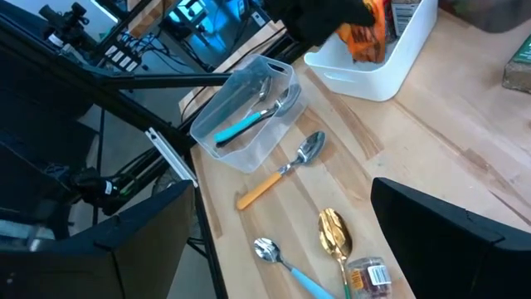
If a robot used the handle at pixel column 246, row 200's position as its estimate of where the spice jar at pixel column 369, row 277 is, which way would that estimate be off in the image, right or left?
Left.

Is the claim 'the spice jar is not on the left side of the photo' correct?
Yes.

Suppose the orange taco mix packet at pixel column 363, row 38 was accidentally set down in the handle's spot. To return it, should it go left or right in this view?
Right.

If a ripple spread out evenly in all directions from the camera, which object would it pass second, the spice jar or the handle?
The handle.

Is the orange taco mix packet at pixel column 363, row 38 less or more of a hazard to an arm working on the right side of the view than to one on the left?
More.

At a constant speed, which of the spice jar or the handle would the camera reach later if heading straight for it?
The handle.

